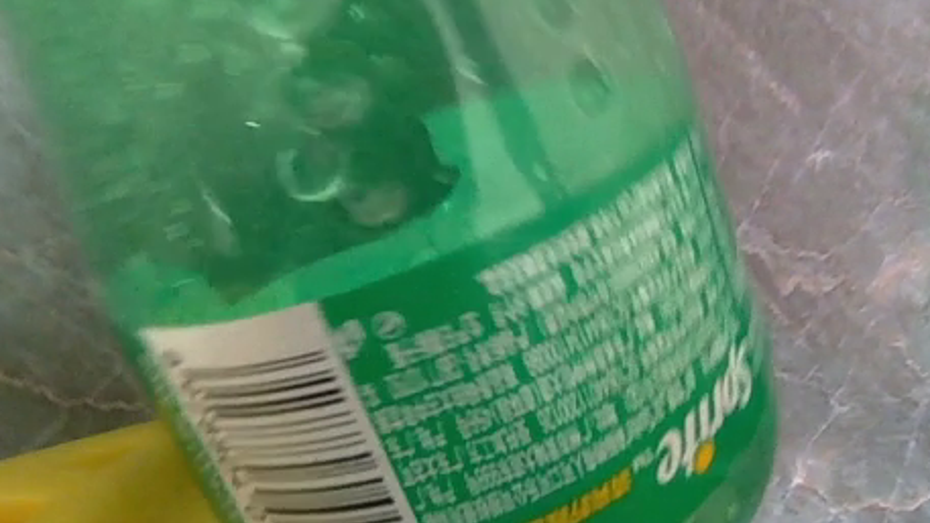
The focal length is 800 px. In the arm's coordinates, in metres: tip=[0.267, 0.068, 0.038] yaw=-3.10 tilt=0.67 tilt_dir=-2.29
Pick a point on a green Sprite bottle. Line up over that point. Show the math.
Green Sprite bottle: pixel (436, 178)
Going straight down, the gripper lands at: (578, 454)
Error right in the picture ~ -0.024 m
Error up in the picture ~ 0.032 m
Picture right, in the arm's axes = (cos(yaw), sin(yaw)) = (cos(-3.10), sin(-3.10)) = (-0.999, -0.042)
Picture up, in the arm's axes = (-sin(yaw), cos(yaw)) = (0.042, -0.999)
Move = error right * picture right + error up * picture up = -0.024 * (-0.999, -0.042) + 0.032 * (0.042, -0.999) = (0.025, -0.031) m
New position = tip + move = (0.267, 0.068) + (0.025, -0.031) = (0.292, 0.037) m
Length of the move = sqrt(0.025**2 + (-0.031)**2) = 0.040 m
Lined up to begin with (within 0.02 m)? 0.040 >= 0.02, so no
